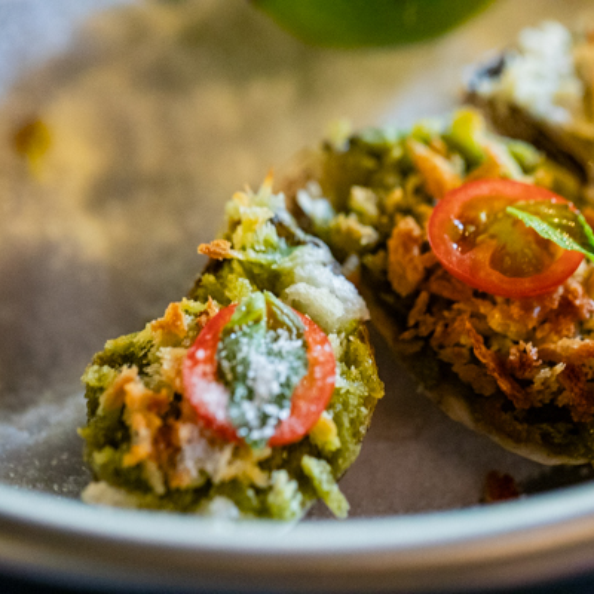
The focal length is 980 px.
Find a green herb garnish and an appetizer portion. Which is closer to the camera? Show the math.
Green herb garnish: at (262, 364), depth ≈ 13.9 cm
Appetizer portion: at (510, 291), depth ≈ 15.9 cm
Depths: 13.9 < 15.9
Answer: green herb garnish
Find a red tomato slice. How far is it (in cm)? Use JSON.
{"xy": [498, 241], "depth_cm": 16.1}
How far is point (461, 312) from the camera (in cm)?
16.5
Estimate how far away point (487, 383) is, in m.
0.164
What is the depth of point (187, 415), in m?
0.139
